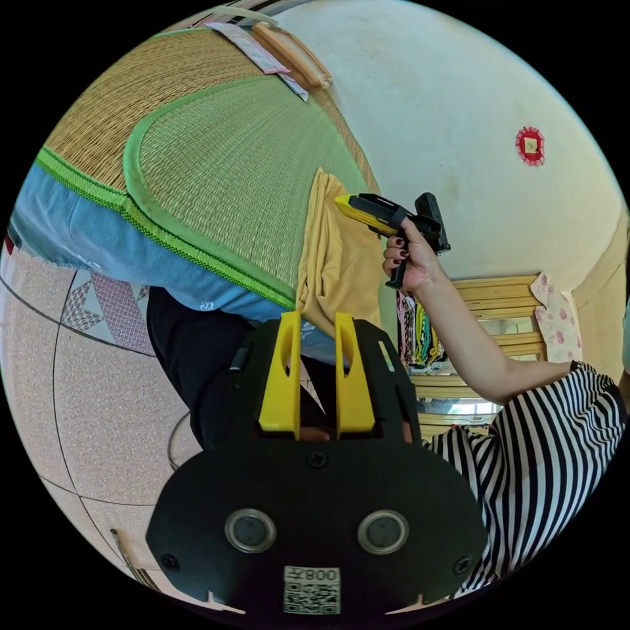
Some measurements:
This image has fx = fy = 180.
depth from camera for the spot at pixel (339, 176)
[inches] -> 20.4 inches
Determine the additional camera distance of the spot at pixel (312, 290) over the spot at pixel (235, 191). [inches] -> 4.3 inches
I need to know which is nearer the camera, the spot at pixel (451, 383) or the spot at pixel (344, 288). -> The spot at pixel (344, 288)
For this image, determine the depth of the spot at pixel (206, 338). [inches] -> 10.8 inches
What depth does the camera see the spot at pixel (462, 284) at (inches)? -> 78.7 inches
